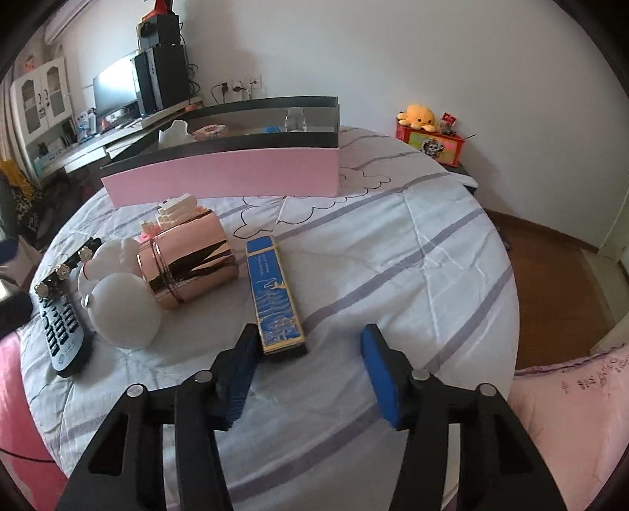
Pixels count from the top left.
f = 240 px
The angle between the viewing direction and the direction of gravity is 45°.
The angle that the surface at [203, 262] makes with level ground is 60°.
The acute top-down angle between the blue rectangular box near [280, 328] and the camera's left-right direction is 72°.
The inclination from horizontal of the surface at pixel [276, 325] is 2°.
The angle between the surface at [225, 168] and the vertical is 2°.
